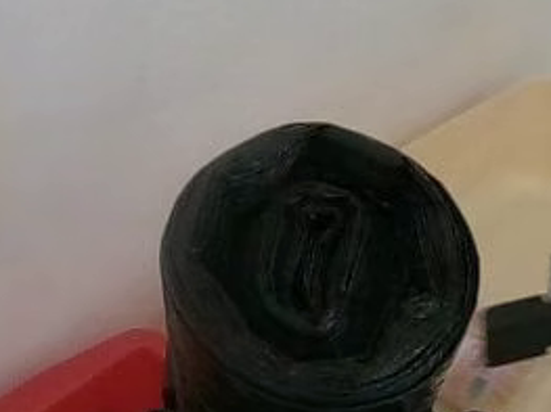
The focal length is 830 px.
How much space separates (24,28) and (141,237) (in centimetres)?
11.4

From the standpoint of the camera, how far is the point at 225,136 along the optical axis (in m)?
0.350

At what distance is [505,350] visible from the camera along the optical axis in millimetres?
222

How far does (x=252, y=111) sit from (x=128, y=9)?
95mm

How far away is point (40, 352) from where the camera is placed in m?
0.315

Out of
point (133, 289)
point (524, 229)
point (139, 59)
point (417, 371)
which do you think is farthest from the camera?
point (524, 229)

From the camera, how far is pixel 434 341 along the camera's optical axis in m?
0.109

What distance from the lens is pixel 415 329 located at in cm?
11.0

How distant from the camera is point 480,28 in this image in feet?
1.635

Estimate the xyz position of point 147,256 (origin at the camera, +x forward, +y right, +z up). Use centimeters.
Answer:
(34.4, -5.3, -2.1)

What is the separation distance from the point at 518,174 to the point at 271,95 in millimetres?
296

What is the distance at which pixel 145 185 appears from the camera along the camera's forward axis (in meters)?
0.321

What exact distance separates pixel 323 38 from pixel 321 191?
0.265 metres

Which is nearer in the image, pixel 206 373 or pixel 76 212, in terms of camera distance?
pixel 206 373

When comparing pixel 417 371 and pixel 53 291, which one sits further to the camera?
pixel 53 291

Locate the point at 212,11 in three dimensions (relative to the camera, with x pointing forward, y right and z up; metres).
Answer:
(0.306, -0.023, 0.070)

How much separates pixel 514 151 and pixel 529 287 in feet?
0.342

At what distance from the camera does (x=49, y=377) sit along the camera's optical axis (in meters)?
0.311

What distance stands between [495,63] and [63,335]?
0.348m

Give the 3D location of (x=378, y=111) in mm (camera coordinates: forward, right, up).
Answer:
(449, 55, 50)

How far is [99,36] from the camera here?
26.7 centimetres

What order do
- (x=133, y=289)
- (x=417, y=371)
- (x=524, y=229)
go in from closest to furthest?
(x=417, y=371)
(x=133, y=289)
(x=524, y=229)

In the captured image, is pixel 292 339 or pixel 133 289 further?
pixel 133 289
